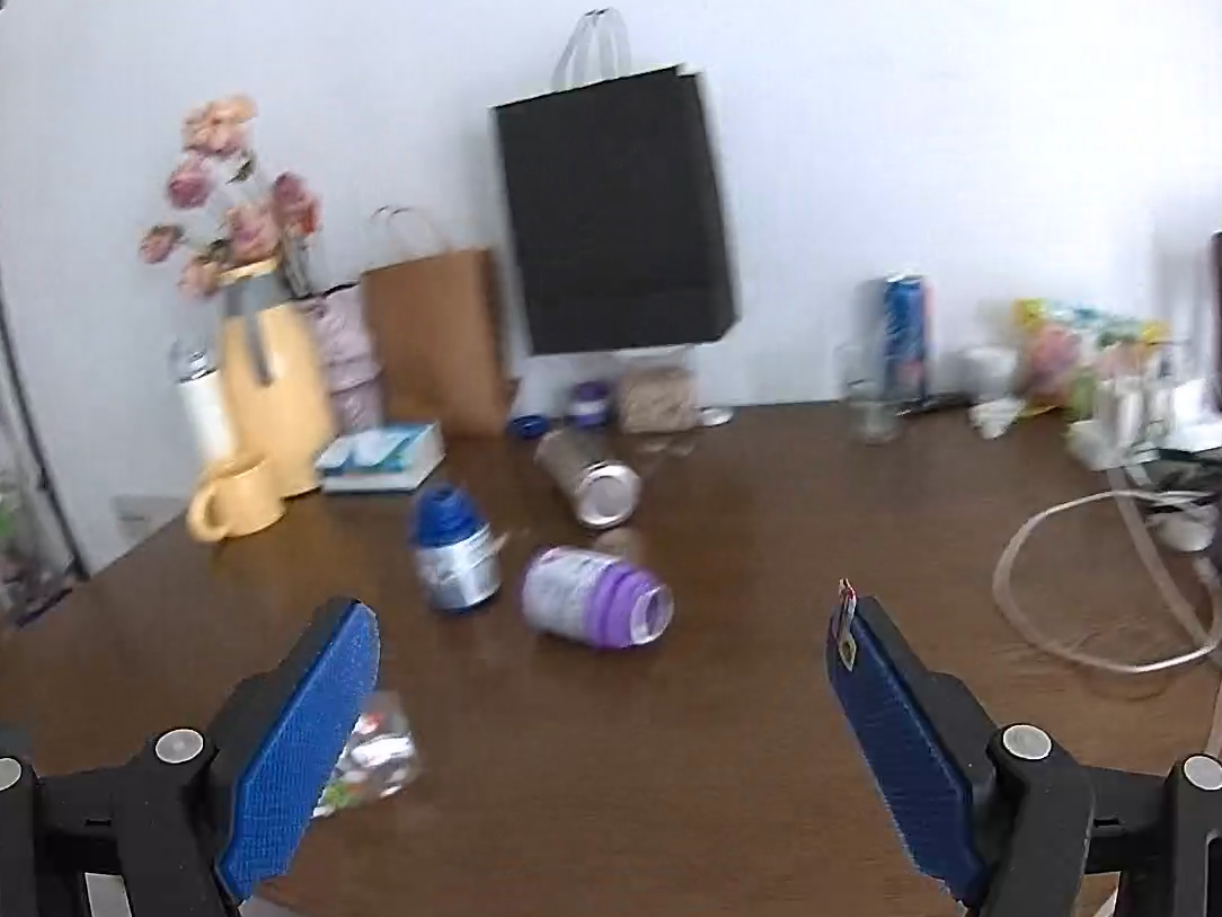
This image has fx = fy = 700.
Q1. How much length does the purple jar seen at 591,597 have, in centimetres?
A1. 10.8 centimetres.

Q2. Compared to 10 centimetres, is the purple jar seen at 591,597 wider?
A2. No

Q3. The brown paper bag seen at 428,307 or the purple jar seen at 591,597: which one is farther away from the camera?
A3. The brown paper bag is deeper.

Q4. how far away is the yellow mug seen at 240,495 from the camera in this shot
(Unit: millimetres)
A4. 739 millimetres, roughly.

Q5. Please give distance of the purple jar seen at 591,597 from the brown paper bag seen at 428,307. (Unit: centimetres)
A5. Straight line: 61.1 centimetres.

